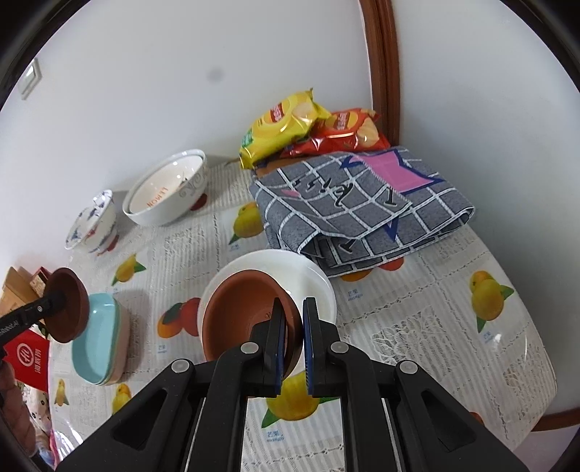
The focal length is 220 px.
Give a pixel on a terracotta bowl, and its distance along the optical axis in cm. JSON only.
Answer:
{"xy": [239, 312], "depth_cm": 12.3}

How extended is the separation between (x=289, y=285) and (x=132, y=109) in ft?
1.60

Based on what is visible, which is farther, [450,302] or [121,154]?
[121,154]

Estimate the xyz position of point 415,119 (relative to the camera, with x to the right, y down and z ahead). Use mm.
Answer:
(280, -295, 401)

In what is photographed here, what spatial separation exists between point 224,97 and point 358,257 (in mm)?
420

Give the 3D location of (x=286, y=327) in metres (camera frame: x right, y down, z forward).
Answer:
(-0.004, 0.037, 0.098)

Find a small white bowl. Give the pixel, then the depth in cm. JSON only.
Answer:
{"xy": [308, 276], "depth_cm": 19.9}

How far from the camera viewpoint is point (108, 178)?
1.289 feet

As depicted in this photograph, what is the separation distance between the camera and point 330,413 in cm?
16.2

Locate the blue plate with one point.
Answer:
(96, 338)

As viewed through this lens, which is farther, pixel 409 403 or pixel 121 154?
pixel 121 154

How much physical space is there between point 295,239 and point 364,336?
0.385 feet

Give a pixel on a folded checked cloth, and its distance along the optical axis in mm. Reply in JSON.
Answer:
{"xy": [363, 207], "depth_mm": 268}

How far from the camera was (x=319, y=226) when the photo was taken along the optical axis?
0.688 feet

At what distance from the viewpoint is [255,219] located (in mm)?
326

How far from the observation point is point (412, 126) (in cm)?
42.3

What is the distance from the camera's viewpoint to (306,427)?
15.7 cm

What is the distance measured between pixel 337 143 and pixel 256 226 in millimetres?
198

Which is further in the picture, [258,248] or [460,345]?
[258,248]

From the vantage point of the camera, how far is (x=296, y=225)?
0.698 ft

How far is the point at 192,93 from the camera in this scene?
347 mm
